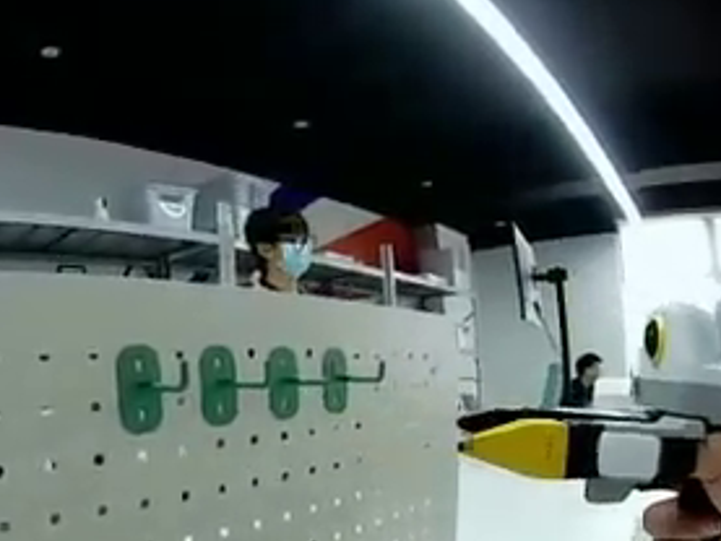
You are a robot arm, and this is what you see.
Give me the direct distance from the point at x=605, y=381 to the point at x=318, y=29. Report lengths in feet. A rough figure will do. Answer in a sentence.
Measured point to point, the point at x=605, y=381 and the point at x=318, y=29 are 10 feet apart.
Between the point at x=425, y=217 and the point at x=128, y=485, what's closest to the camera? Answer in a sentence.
Between the point at x=128, y=485 and the point at x=425, y=217, the nearer to the camera turns out to be the point at x=128, y=485.
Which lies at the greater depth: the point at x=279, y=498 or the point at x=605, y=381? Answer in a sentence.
Ranking the point at x=279, y=498 and the point at x=605, y=381 by depth, the farther comes out as the point at x=605, y=381.
